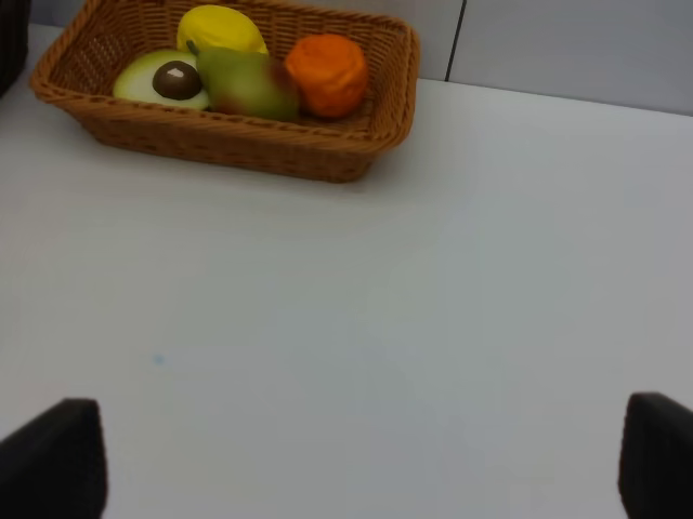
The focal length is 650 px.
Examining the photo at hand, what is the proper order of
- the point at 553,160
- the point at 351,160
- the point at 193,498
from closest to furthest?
the point at 193,498 < the point at 351,160 < the point at 553,160

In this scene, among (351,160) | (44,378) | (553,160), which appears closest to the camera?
(44,378)

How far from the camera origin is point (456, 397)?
0.423 meters

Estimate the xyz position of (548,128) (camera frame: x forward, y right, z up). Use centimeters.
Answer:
(63.3, 19.6, 13.1)

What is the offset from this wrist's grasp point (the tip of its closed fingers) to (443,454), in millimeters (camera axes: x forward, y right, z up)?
(276, 55, -85)

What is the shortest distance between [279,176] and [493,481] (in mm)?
298

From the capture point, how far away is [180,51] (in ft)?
1.895

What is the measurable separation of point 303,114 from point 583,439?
13.88 inches

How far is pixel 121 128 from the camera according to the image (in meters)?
0.517

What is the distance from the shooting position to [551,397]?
43.0cm

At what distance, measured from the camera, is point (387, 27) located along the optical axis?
609 mm

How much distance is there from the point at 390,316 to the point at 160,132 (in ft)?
0.756

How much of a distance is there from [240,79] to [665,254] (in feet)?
1.195

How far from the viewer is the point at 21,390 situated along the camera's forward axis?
1.317 ft

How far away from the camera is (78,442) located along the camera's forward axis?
0.352 ft

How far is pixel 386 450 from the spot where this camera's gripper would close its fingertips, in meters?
0.287

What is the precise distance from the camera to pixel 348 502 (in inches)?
14.64

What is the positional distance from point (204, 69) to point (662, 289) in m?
0.401

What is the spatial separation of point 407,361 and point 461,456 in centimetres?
7.2

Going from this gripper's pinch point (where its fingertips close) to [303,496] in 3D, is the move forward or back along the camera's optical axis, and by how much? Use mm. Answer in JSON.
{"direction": "forward", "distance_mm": 252}

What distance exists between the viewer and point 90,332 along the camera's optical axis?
0.434m

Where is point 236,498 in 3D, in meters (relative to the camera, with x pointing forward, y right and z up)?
(0.368, -0.061, -0.132)

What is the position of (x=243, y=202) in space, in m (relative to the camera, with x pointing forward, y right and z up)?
(0.529, -0.083, 0.050)

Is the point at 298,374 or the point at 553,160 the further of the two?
the point at 553,160

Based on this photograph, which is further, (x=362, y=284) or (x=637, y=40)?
(x=637, y=40)

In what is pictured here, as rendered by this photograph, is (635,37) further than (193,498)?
Yes

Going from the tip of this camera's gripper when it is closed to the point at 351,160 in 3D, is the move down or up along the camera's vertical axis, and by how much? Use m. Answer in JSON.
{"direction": "up", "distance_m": 0.112}
